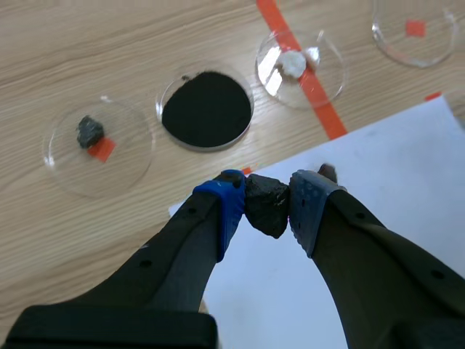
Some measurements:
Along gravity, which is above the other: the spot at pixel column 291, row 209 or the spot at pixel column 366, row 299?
the spot at pixel column 366, row 299
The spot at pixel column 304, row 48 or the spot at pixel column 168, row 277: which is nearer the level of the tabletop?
the spot at pixel column 304, row 48
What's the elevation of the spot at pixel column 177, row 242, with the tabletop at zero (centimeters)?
about 15.8 centimetres
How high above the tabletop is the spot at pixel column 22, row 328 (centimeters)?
about 19.0 centimetres
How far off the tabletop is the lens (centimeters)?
about 24.7 centimetres
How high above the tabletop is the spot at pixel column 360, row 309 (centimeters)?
about 15.0 centimetres
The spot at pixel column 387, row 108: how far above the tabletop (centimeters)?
about 0.0 centimetres
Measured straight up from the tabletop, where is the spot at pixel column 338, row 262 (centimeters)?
about 14.1 centimetres
